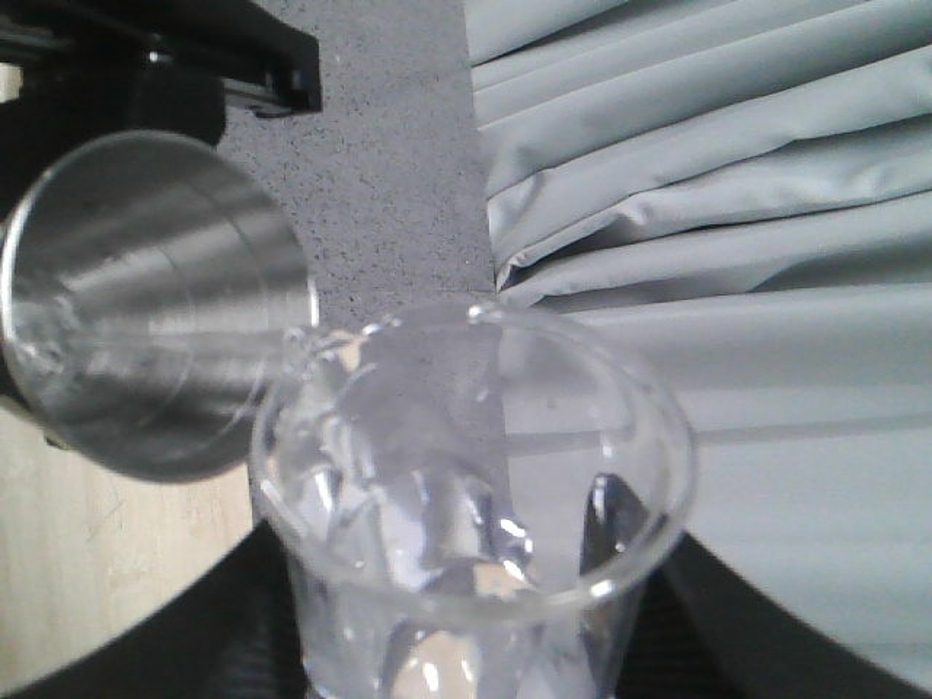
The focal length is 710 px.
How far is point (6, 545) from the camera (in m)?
0.252
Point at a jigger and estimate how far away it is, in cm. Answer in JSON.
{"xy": [153, 273], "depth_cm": 11.3}
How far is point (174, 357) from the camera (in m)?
0.118
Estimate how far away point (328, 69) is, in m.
0.474
